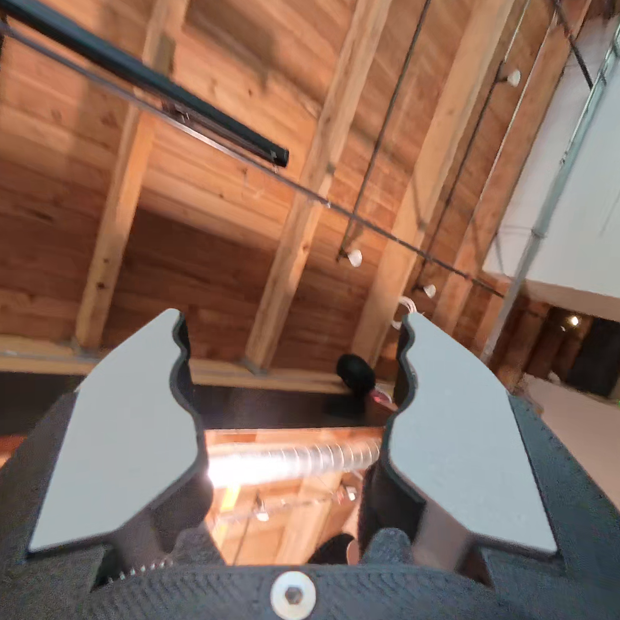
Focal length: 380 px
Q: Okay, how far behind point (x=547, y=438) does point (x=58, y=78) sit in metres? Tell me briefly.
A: 1.87 meters, approximately.
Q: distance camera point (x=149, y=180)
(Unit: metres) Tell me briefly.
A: I'd say 2.33 meters.
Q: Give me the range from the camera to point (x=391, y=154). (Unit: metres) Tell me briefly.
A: 3.55 meters or so.
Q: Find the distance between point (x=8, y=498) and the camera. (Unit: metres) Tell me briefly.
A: Roughly 0.06 meters.
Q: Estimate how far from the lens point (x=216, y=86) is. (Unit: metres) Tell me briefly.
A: The depth is 2.44 meters.
